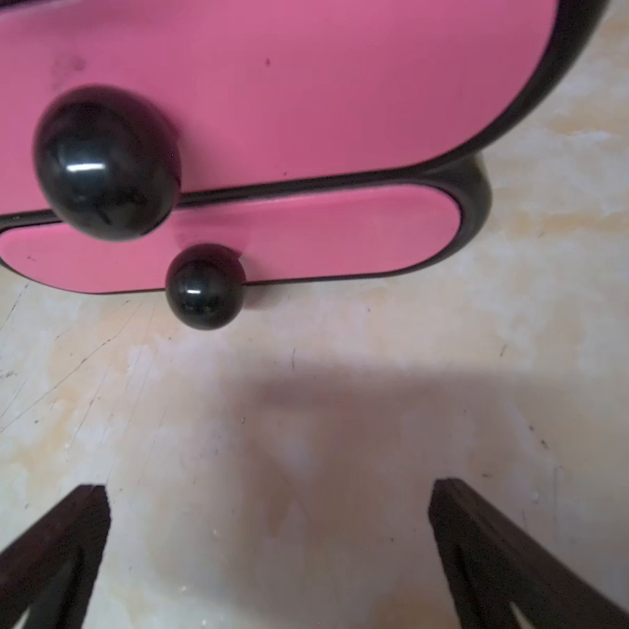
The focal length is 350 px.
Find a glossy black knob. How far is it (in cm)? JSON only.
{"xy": [106, 151], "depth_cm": 7.6}
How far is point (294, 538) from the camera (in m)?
0.133
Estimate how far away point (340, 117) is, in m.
0.088
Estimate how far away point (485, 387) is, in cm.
13.7
